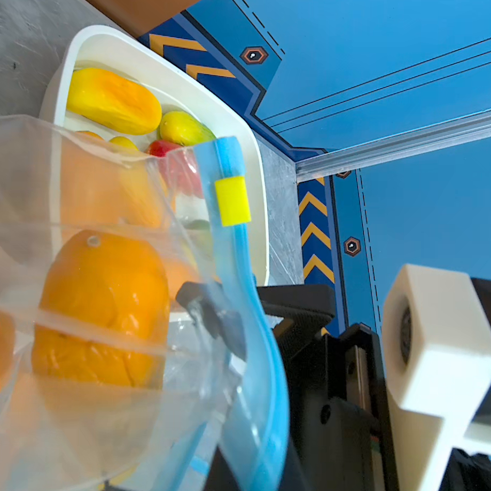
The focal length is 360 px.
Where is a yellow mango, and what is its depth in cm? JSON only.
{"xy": [108, 99], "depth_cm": 39.4}
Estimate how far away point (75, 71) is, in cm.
38.2
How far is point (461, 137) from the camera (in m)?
0.828
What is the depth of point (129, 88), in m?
0.417
